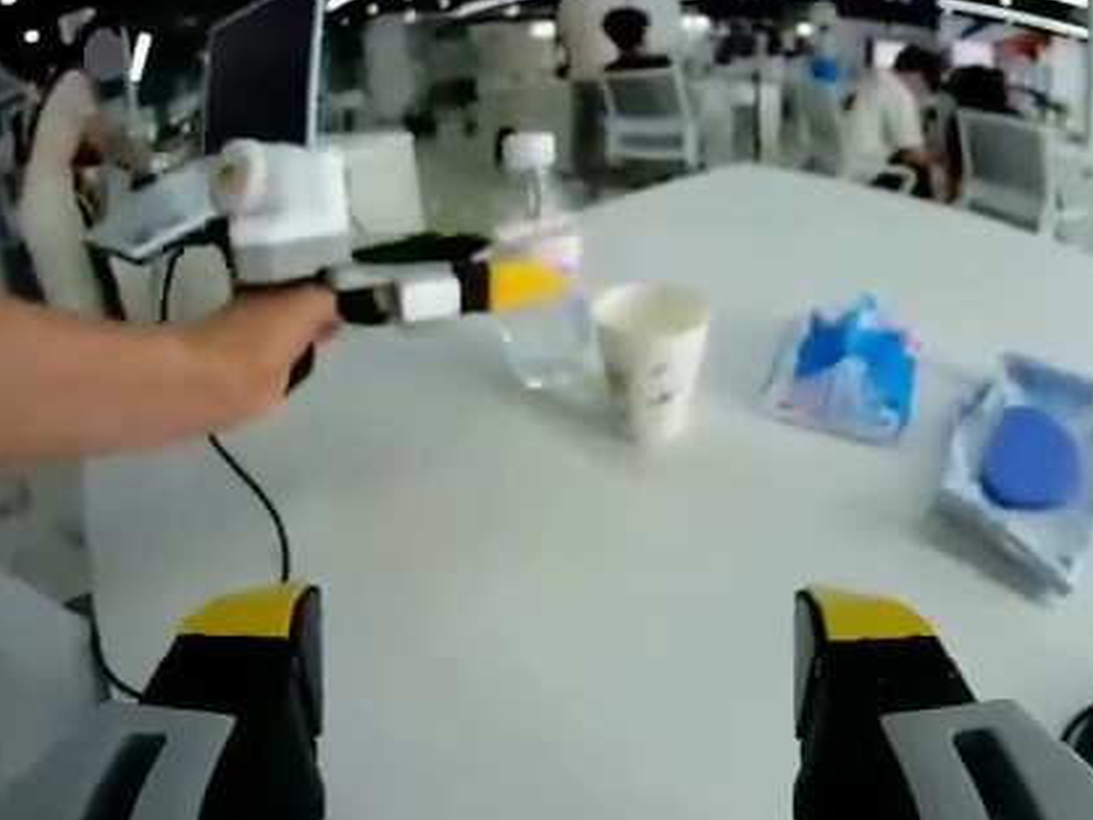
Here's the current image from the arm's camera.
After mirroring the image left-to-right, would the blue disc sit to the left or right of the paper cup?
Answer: Left
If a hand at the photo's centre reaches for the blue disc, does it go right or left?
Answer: Right
